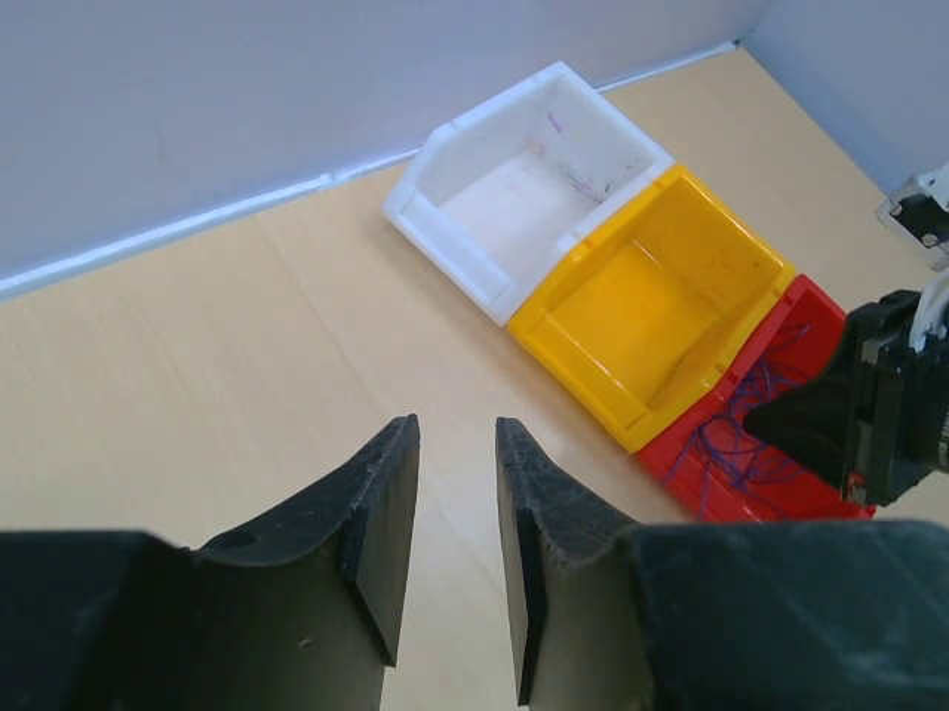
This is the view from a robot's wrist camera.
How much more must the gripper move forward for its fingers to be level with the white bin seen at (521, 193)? Approx. 32 cm
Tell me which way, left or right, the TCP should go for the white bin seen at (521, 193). Right
